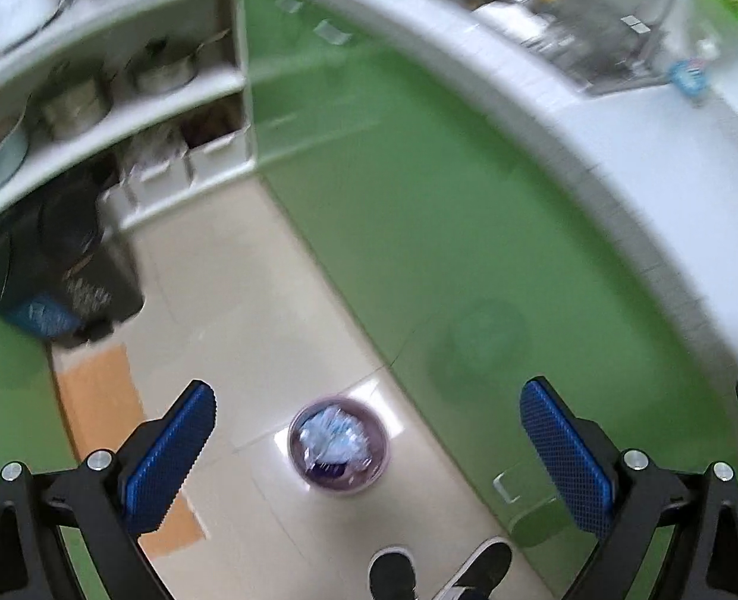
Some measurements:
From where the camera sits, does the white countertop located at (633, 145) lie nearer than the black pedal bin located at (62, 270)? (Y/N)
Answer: Y.
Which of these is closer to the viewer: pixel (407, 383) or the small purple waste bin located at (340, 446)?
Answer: small purple waste bin located at (340, 446)
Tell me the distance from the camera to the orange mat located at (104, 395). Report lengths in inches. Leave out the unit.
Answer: 32.7
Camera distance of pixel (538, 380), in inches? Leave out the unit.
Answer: 4.0
